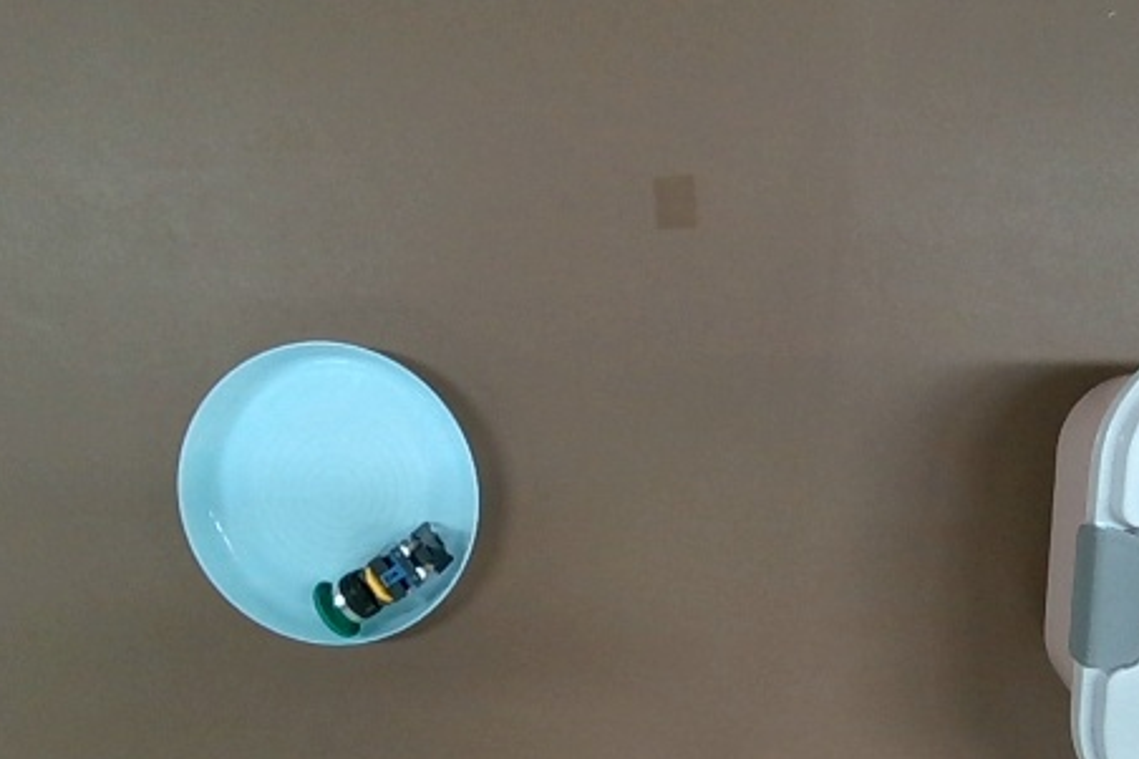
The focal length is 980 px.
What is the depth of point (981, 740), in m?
0.61
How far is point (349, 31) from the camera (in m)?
0.57
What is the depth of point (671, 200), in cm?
57.1
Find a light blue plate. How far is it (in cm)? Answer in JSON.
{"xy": [323, 450], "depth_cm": 60.1}
